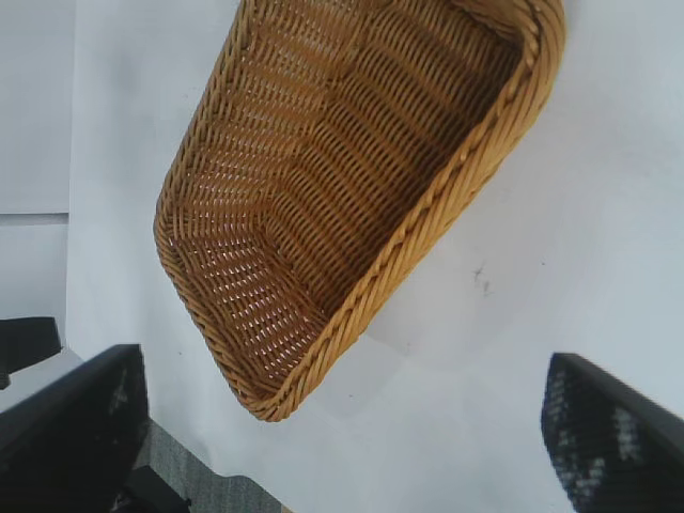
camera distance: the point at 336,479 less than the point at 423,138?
no
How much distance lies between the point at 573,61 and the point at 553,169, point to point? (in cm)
The distance from the point at 573,61 to the point at 553,169 is 5.5 cm.
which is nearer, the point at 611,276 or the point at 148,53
Between the point at 611,276 and the point at 148,53, the lens is nearest to the point at 611,276.
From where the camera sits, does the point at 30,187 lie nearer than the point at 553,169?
no
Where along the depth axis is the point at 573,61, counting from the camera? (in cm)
The point at 573,61 lies at roughly 28.2 cm from the camera.
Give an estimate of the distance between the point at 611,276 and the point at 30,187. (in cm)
The 3D distance between the point at 611,276 and the point at 30,187 comes to 62.6 cm.
